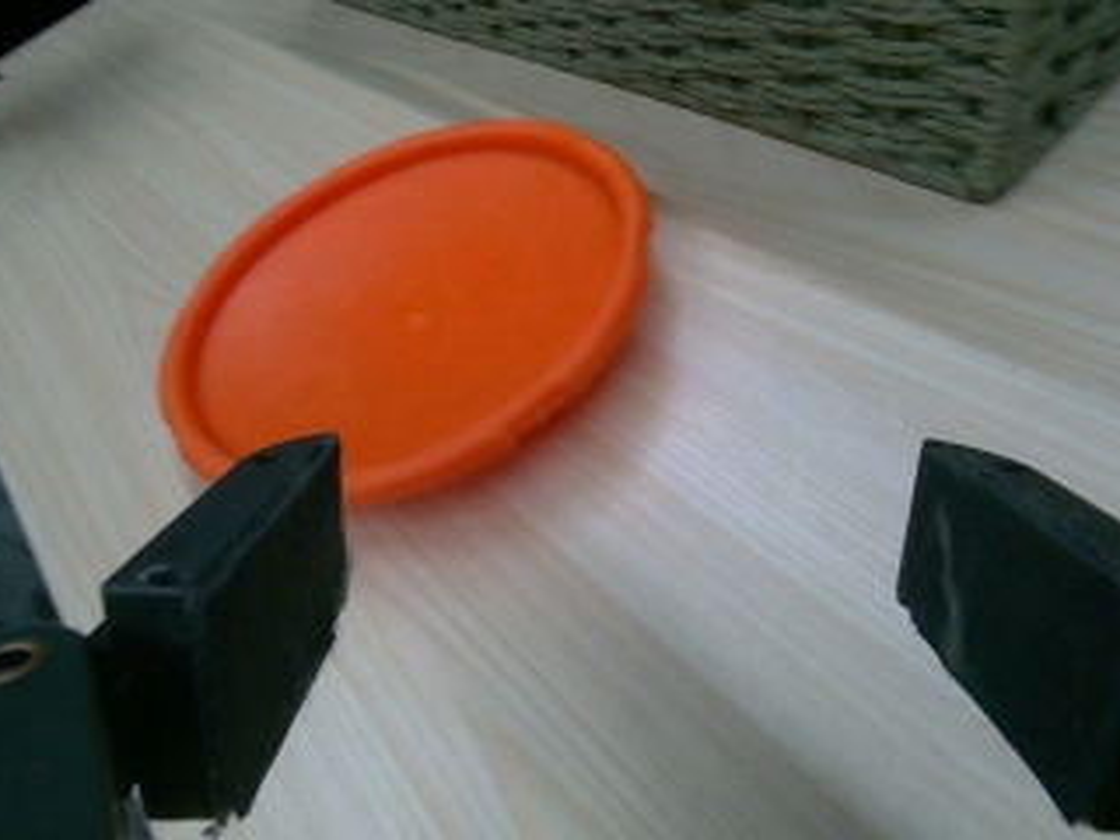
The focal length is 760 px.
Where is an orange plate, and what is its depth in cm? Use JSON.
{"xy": [407, 316], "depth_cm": 23.3}
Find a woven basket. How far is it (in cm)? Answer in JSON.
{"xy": [932, 89], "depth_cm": 18.7}
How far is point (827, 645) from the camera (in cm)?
14.8
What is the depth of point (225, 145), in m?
0.351
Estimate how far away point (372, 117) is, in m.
0.323
